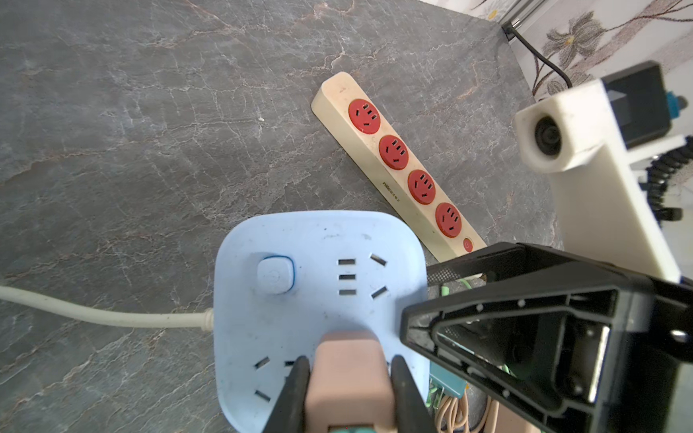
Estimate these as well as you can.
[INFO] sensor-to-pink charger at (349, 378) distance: 78 mm
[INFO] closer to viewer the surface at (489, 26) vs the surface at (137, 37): The surface at (137, 37)
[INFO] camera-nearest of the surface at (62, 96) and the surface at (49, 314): The surface at (49, 314)
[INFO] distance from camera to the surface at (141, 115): 203 mm
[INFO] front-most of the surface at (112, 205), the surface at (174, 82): The surface at (112, 205)
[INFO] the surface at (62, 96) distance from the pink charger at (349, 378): 249 mm
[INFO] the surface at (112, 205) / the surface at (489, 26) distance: 693 mm
